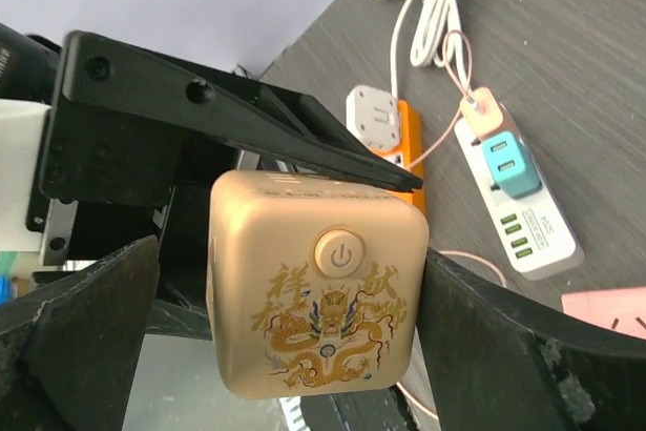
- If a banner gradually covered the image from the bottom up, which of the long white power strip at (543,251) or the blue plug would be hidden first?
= the long white power strip
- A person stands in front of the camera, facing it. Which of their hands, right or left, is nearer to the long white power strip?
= left
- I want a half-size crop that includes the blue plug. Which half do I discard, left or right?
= left
